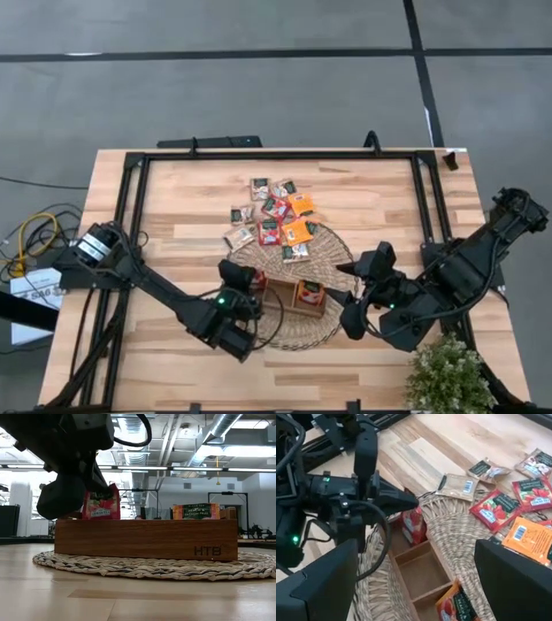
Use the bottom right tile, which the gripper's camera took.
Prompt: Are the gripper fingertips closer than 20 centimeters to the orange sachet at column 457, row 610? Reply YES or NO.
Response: NO.

